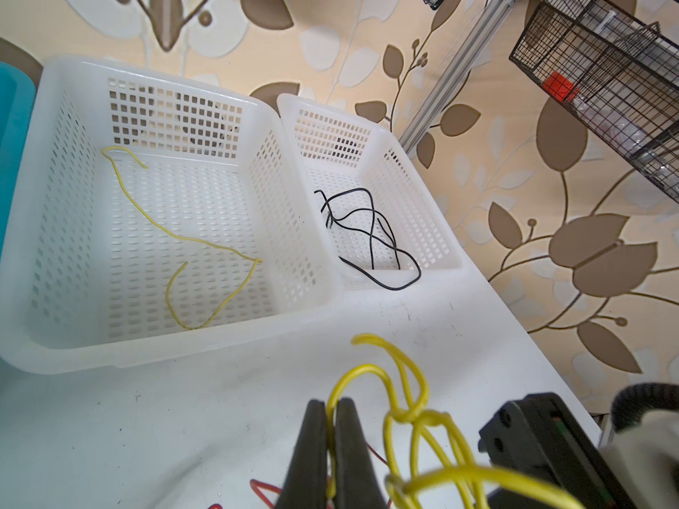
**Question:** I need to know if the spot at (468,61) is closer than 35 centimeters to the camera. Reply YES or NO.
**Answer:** NO.

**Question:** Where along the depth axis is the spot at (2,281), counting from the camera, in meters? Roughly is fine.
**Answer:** Somewhere near 0.18 meters.

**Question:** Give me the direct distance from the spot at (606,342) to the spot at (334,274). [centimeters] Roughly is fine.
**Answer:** That's roughly 61 centimeters.

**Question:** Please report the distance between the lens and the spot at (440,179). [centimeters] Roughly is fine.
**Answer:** It's about 77 centimeters away.

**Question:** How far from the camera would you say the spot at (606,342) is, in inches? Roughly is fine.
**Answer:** Roughly 23 inches.

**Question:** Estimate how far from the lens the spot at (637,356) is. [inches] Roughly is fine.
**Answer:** The depth is 22 inches.

